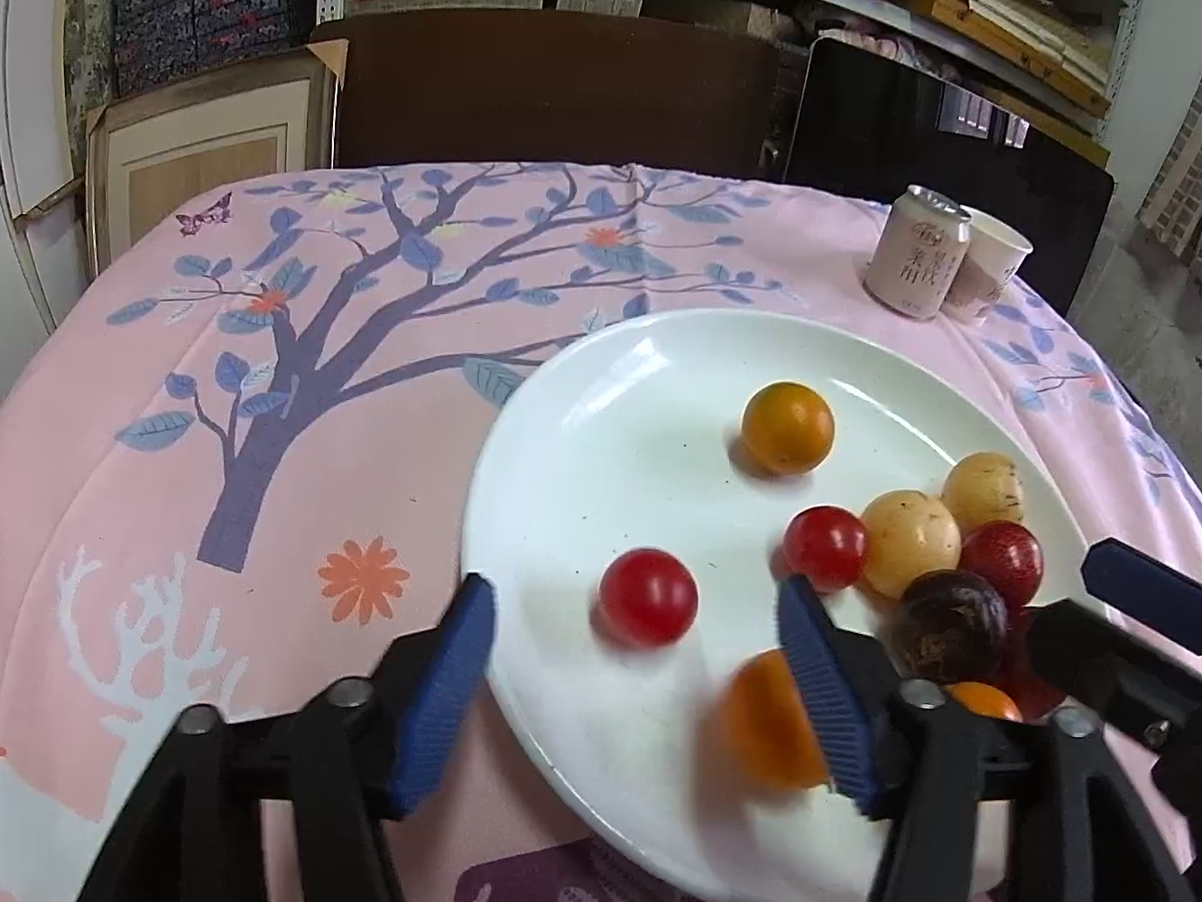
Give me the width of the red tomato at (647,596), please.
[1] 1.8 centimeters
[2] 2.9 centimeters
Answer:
[2]
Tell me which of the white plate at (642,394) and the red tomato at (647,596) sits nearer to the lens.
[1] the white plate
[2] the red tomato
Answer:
[2]
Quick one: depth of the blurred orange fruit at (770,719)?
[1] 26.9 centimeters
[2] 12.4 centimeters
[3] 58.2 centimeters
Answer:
[2]
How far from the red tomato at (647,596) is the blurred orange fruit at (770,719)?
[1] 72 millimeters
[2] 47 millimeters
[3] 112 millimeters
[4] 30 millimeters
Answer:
[2]
